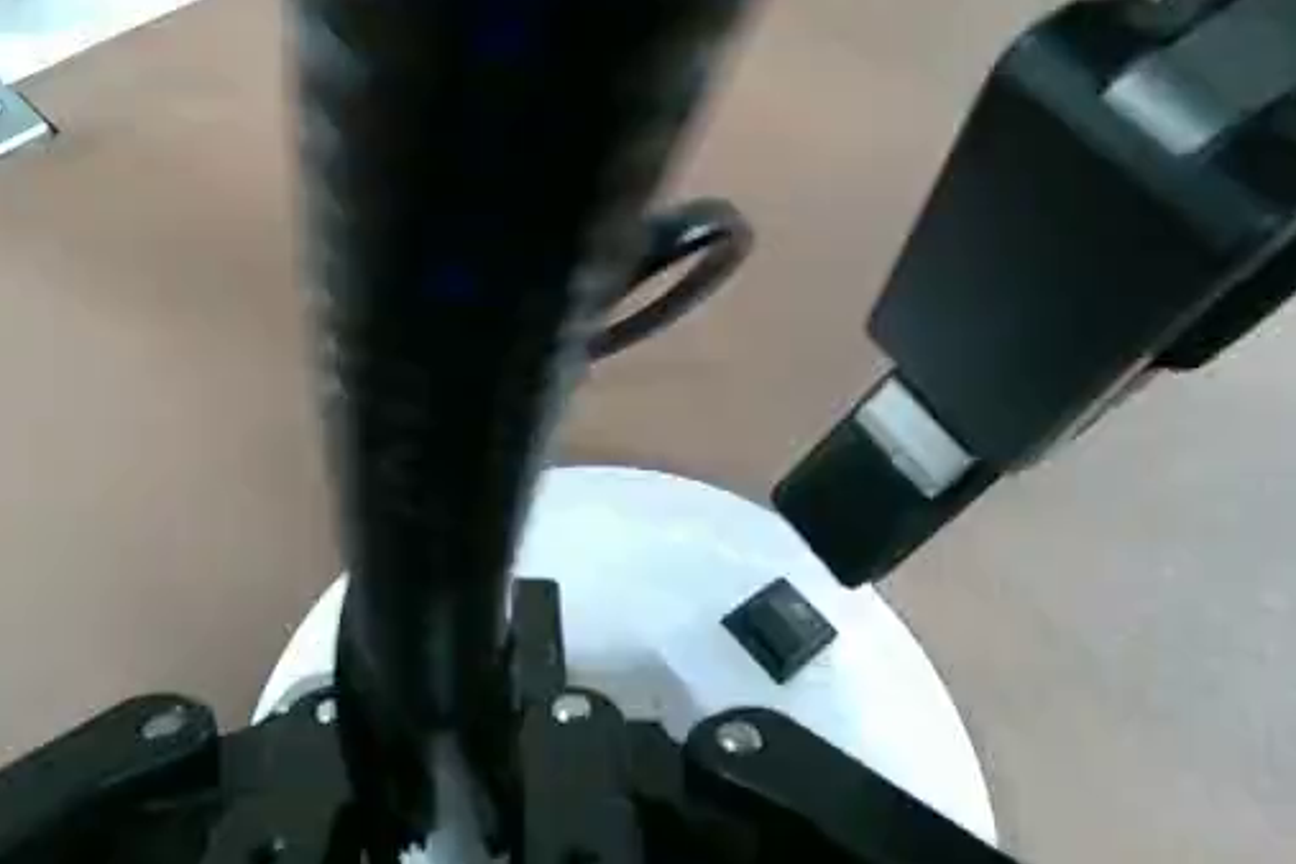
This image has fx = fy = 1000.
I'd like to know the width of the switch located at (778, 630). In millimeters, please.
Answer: 16mm
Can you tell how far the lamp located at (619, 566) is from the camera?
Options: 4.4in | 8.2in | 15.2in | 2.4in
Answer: 8.2in
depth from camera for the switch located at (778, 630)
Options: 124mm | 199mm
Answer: 199mm
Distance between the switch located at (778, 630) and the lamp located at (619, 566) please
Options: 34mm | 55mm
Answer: 34mm
